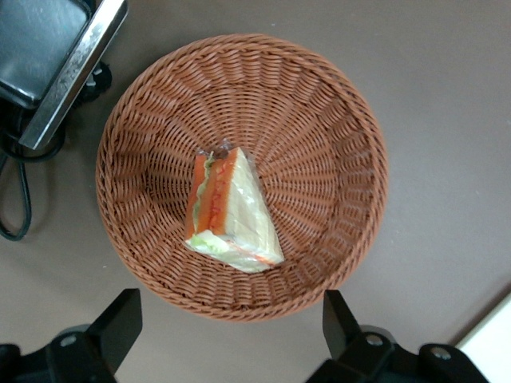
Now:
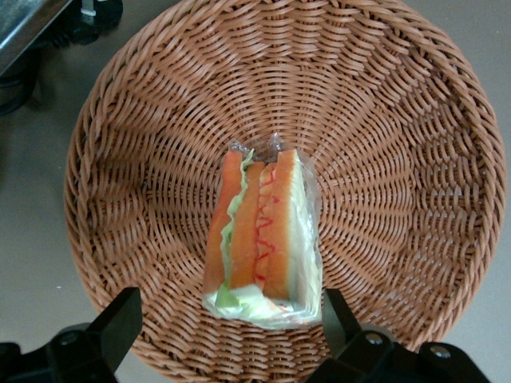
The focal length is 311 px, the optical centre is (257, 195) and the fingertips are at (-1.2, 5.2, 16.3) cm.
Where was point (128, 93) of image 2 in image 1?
[125, 131]
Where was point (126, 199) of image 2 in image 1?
[137, 198]
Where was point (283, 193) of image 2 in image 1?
[228, 177]
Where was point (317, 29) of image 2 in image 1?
[239, 64]
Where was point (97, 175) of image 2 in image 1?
[115, 186]
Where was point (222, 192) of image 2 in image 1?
[194, 183]
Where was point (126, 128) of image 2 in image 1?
[128, 153]
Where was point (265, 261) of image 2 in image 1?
[215, 217]
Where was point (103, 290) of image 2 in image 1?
[133, 258]
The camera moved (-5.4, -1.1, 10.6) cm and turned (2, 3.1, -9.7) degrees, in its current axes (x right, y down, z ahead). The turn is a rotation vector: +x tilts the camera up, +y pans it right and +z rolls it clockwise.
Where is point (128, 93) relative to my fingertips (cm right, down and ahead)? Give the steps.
Same point in image 1: (125, 131)
Lens distortion: small
Corrected for the turn = (125, 131) rotated by (-2, -3.1, 9.7) degrees = (118, 118)
Disparity in y = 118 - 93 = 25 px
Pixels from centre = 118 - 195 = -77 px
Depth = (focal length × move down - pixels from centre × move ahead) / disparity = (311 × (-1.1) - (-77) × 10.6) / 25 = (-342.1 - (-816.2)) / 25 = 474.1 / 25 = 19.0 cm
Right of the camera = (x - centre x) × depth / focal length = (128 - 257) × 19.0 / 311 = -7.9 cm
Down from the camera = (y - centre y) × depth / focal length = (93 - 195) × 19.0 / 311 = -6.2 cm
From the fingertips = (right, down, depth) - fingertips = (-7.9, -6.2, 19.0) - (-1.2, 5.2, 16.3) = (-6.7, -11.4, 2.7) cm
Is that point where the fingertips would close? no
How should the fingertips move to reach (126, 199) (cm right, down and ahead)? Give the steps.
Same point in image 1: (137, 198)
Lens distortion: small
Corrected for the turn = (137, 198) rotated by (-2, -3.1, 9.7) degrees = (118, 187)
Disparity in y = 187 - 199 = -12 px
Pixels from centre = 187 - 195 = -8 px
Depth = (focal length × move down - pixels from centre × move ahead) / disparity = (311 × (-1.1) - (-8) × 10.6) / (-12) = (-342.1 - (-84.8)) / (-12) = -257.3 / (-12) = 21.4 cm
Right of the camera = (x - centre x) × depth / focal length = (126 - 257) × 21.4 / 311 = -9.0 cm
Down from the camera = (y - centre y) × depth / focal length = (199 - 195) × 21.4 / 311 = 0.3 cm
From the fingertips = (right, down, depth) - fingertips = (-9.0, 0.3, 21.4) - (-1.2, 5.2, 16.3) = (-7.8, -4.9, 5.1) cm
Is that point where the fingertips would close? no
